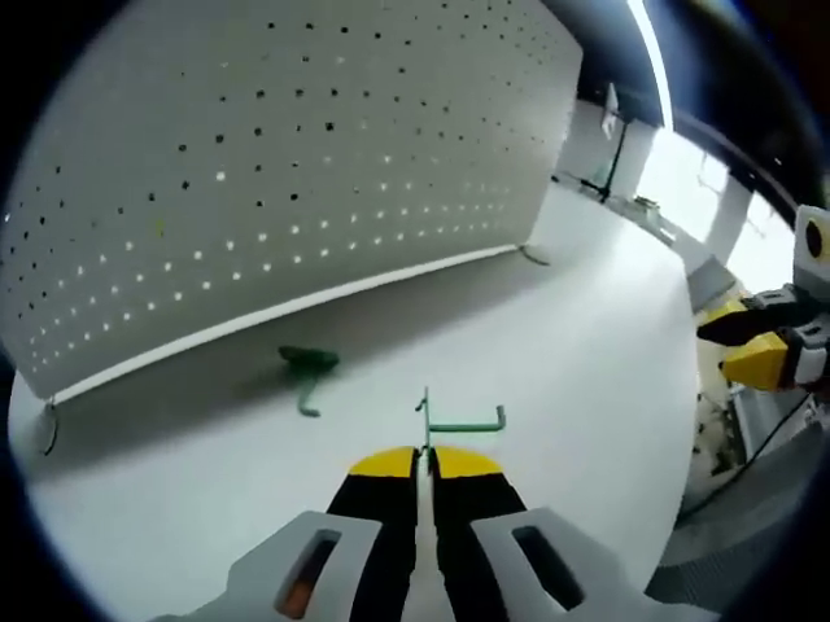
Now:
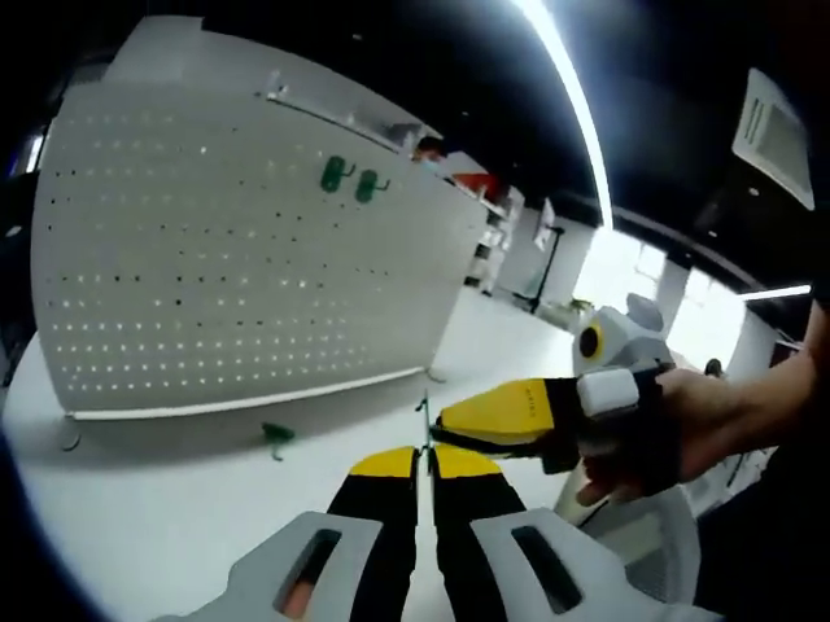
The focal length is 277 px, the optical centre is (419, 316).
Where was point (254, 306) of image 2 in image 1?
[248, 140]
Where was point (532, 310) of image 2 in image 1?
[602, 200]
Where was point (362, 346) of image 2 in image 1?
[443, 205]
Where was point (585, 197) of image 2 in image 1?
[643, 95]
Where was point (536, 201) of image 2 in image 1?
[592, 93]
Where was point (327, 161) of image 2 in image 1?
out of view
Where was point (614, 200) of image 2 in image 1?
[674, 102]
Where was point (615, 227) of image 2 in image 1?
[676, 130]
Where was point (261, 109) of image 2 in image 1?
out of view
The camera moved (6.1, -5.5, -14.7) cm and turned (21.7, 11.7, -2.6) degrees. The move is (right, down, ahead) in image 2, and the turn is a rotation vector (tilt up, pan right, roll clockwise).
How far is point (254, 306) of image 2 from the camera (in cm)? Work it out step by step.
Match in image 1: (248, 140)
Lens distortion: too large to triangulate
Estimated depth ≈ 27.8 cm
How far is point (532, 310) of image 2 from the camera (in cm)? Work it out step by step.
Match in image 1: (602, 200)
Lens distortion: too large to triangulate
Estimated depth ≈ 210.3 cm
